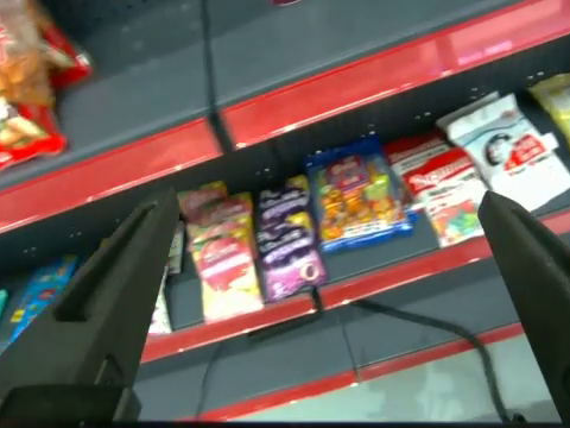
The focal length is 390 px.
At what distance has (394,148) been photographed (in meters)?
0.822

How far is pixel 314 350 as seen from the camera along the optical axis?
102.1cm

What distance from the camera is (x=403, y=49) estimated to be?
0.350 meters

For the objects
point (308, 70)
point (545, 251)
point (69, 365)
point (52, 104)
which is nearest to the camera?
point (69, 365)

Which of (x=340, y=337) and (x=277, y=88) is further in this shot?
(x=340, y=337)

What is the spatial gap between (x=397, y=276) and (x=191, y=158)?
0.446m

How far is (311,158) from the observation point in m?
0.831

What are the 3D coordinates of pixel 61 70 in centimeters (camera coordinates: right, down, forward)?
(-28.3, -18.2, 51.4)

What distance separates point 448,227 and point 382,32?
41.6cm

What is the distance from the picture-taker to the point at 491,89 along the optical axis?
798mm

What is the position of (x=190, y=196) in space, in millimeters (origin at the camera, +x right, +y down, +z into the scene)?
(-206, -37, 875)

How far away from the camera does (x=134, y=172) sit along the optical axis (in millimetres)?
401

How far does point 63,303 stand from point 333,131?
770 millimetres

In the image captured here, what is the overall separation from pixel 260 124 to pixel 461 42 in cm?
19.6

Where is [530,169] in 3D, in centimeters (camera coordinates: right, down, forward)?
(43.2, -7.8, 67.3)

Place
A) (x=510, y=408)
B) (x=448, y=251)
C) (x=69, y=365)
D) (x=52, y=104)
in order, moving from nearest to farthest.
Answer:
1. (x=69, y=365)
2. (x=52, y=104)
3. (x=448, y=251)
4. (x=510, y=408)

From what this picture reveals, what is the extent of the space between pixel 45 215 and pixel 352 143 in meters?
0.589

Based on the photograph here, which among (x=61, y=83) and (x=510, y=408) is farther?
(x=510, y=408)

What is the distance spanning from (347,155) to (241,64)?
432 mm

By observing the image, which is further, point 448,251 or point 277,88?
point 448,251

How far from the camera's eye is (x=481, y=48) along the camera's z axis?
347 mm

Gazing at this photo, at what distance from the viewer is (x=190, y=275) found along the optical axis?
0.794 metres

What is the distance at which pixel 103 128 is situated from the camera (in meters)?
0.422
